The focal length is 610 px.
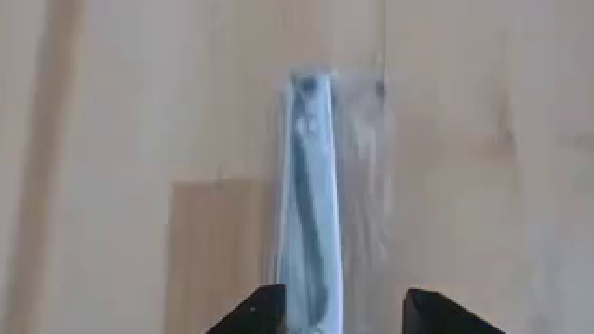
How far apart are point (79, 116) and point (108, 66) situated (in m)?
0.018

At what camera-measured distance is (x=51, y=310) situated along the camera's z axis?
0.503 feet

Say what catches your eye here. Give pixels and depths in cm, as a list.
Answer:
- silvery packet [315, 221]: 14.7 cm

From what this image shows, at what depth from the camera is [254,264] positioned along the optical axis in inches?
6.00

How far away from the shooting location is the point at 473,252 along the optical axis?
0.148m

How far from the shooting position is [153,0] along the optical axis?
186 millimetres

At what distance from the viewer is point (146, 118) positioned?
17.1 cm

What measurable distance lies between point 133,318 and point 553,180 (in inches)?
4.40

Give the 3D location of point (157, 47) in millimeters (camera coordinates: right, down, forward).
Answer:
(-41, -35, 179)

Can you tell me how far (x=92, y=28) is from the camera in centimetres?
18.4

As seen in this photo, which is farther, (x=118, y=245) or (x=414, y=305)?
(x=118, y=245)

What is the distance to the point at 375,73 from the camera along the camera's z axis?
0.554 feet

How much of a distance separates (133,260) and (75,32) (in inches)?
2.95

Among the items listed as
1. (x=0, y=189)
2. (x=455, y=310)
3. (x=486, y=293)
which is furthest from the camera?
(x=0, y=189)

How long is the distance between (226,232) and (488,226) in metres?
0.066

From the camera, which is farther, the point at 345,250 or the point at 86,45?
the point at 86,45

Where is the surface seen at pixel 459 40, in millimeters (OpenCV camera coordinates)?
(45, -35, 170)

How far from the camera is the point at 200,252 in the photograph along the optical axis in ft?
0.508
